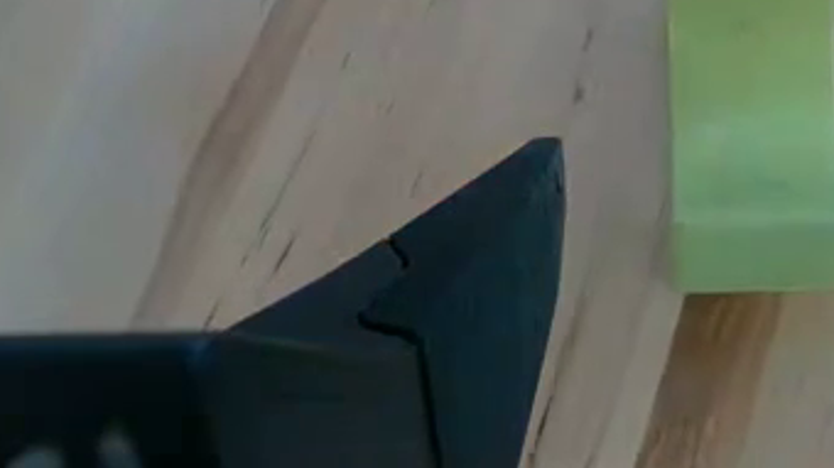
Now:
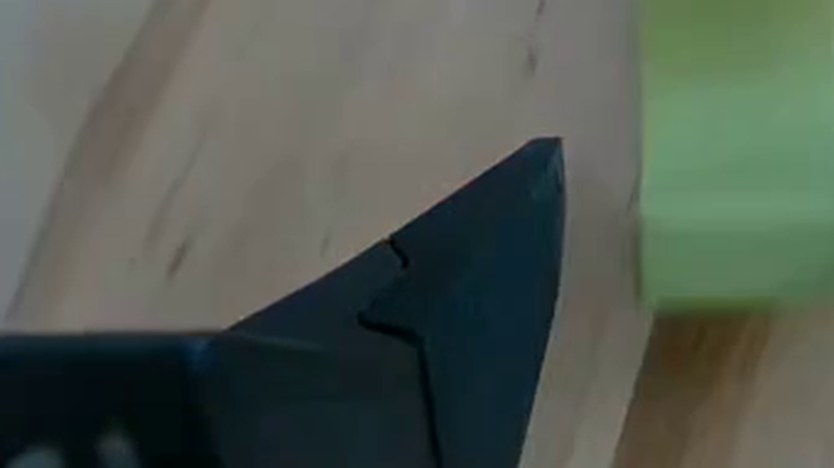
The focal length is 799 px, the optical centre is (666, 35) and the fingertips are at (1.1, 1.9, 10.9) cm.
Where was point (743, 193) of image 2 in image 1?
[757, 204]
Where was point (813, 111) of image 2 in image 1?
[811, 137]
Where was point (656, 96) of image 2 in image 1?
[683, 125]
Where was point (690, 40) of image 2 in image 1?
[714, 78]
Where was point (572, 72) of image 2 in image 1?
[614, 101]
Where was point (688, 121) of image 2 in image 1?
[709, 145]
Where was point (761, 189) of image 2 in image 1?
[771, 201]
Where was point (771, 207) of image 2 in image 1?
[779, 215]
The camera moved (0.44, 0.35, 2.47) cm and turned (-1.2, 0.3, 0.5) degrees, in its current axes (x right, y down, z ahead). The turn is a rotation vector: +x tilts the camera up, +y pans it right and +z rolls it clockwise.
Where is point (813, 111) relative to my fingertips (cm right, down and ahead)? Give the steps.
In image 1: (811, 137)
Lens distortion: small
Without the rotation = (811, 137) rotated by (1.2, -0.3, -0.5) degrees = (807, 119)
Disparity in y = 119 - 111 = 8 px, too small to triangulate
Depth by eye ≈ 11.0 cm
Right of the camera = (x - centre x) × depth / focal length = (813 - 666) × 11.0 / 799 = 2.0 cm
Down from the camera = (y - centre y) × depth / focal length = (111 - 35) × 11.0 / 799 = 1.0 cm
Offset = (right, down, depth) - fingertips = (2.0, 1.0, 11.0) - (1.1, 1.9, 10.9) = (0.9, -0.9, 0.1) cm
Between the fingers? yes
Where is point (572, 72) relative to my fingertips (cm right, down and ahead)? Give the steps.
In image 1: (614, 101)
Lens distortion: small
Without the rotation = (614, 101) rotated by (1.2, -0.3, -0.5) degrees = (610, 85)
Disparity in x = 610 - 572 = 38 px
Pixels from centre = 610 - 666 = -56 px
Depth = (focal length × move right - pixels from centre × move ahead) / disparity = (799 × 0.44 - (-56) × 2.47) / 38 = (351.56 - (-138.32)) / 38 = 489.88 / 38 = 12.9 cm
Right of the camera = (x - centre x) × depth / focal length = (572 - 666) × 12.9 / 799 = -1.5 cm
Down from the camera = (y - centre y) × depth / focal length = (72 - 35) × 12.9 / 799 = 0.6 cm
Offset = (right, down, depth) - fingertips = (-1.5, 0.6, 12.9) - (1.1, 1.9, 10.9) = (-2.6, -1.3, 2.0) cm
Between the fingers? no
